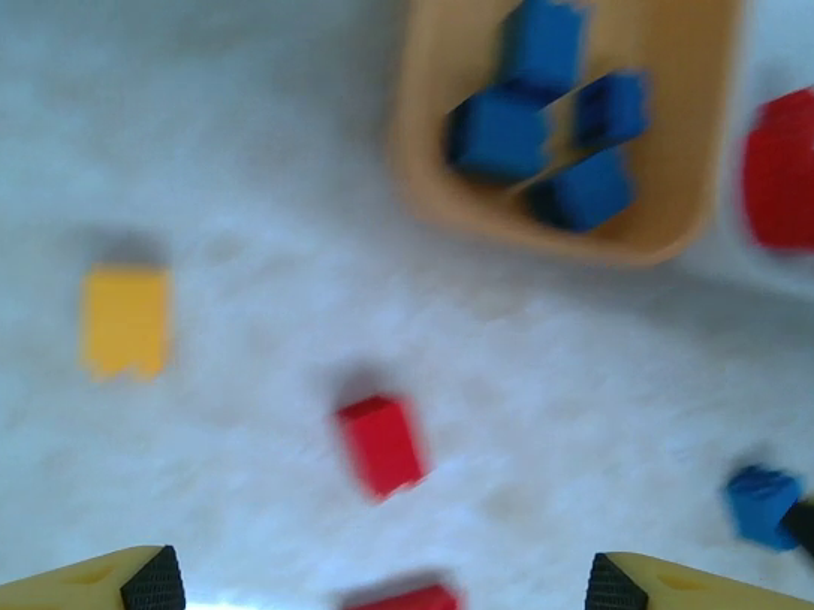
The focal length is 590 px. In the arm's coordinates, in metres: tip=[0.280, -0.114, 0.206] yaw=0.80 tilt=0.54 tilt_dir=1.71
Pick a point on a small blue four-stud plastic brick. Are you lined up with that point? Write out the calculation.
Small blue four-stud plastic brick: at (760, 494)
Where the gripper would land: (238, 421)
Offset right in the image: about 0.309 m
Offset up in the image: about -0.053 m
Image right, in the arm's axes = (cos(yaw), sin(yaw)) = (cos(0.80), sin(0.80)) = (0.697, 0.717)
Image up, in the arm's axes = (-sin(yaw), cos(yaw)) = (-0.717, 0.697)
Move = offset right * image right + offset up * image up = 0.309 * (0.697, 0.717) + (-0.053) * (-0.717, 0.697) = (0.253, 0.185) m
Goal = tip + move = (0.280, -0.114) + (0.253, 0.185) = (0.533, 0.071) m
Length of the move = sqrt(0.253^2 + 0.185^2) = 0.313 m
Lined up (within 0.02 m)? 0.313 >= 0.02, so no
